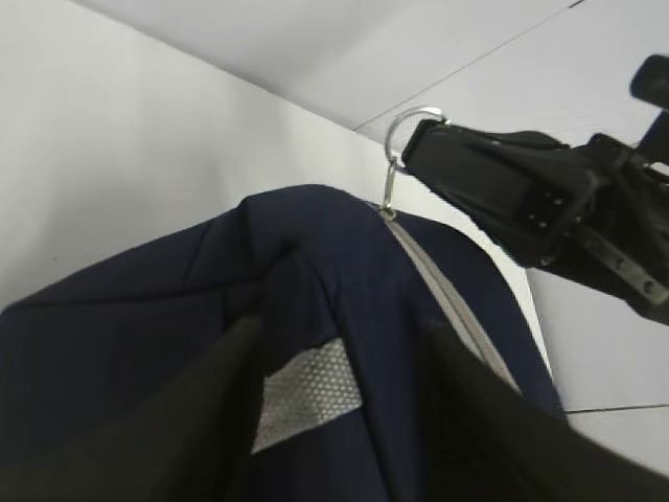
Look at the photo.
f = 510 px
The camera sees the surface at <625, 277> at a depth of 213 mm.
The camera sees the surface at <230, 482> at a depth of 89 mm.
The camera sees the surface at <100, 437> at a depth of 68 mm.
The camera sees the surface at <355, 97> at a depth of 555 mm.
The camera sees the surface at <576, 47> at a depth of 499 mm.
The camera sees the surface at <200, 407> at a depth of 78 mm.
